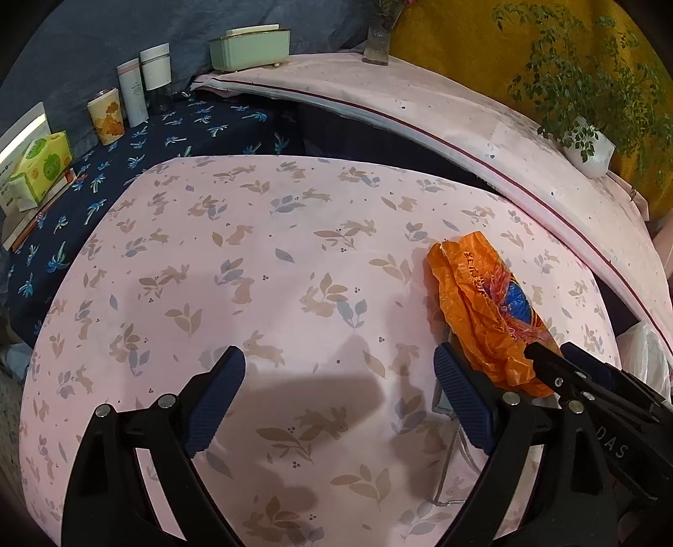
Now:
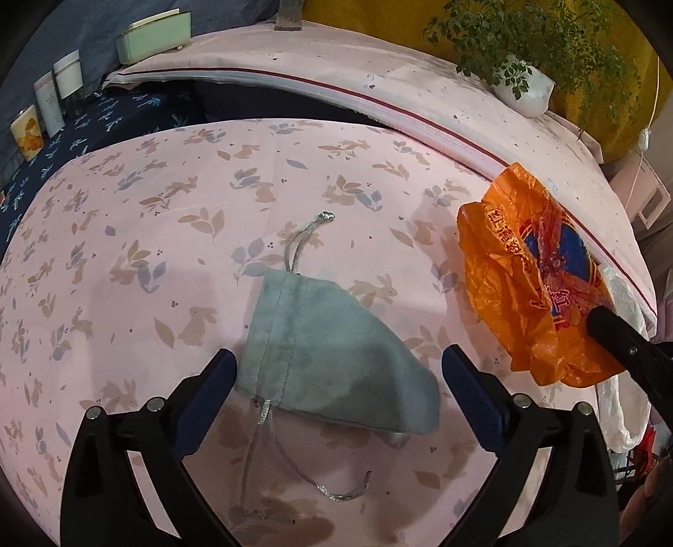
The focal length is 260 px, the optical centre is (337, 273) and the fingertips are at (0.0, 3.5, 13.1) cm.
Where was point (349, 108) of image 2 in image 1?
[472, 172]
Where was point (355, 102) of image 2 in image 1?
[478, 168]
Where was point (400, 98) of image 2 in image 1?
[513, 171]
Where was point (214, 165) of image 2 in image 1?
[384, 212]
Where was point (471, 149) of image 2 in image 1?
[560, 222]
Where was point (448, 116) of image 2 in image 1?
[547, 192]
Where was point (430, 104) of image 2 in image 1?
[534, 179]
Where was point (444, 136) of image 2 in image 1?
[543, 210]
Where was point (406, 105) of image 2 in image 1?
[517, 178]
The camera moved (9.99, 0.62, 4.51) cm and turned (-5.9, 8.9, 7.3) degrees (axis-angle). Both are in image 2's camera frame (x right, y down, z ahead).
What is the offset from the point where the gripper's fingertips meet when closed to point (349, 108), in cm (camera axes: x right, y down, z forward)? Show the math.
Same point in image 1: (472, 172)
Lens distortion: too large to triangulate
Estimated depth ≈ 25.6 cm
Right of the camera ≈ 1.4 cm
Down from the camera ≈ -19.0 cm
From the fingertips = (right, down, depth) − fingertips = (1.4, -19.0, 25.6) − (0.0, 3.5, 13.1) = (1.4, -22.5, 12.5) cm
Between the fingers? no
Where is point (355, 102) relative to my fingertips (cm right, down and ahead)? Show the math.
Same point in image 1: (478, 168)
Lens distortion: too large to triangulate
Estimated depth ≈ 24.8 cm
Right of the camera ≈ 2.0 cm
Down from the camera ≈ -19.4 cm
From the fingertips = (right, down, depth) − fingertips = (2.0, -19.4, 24.8) − (0.0, 3.5, 13.1) = (2.0, -22.9, 11.7) cm
Between the fingers? no
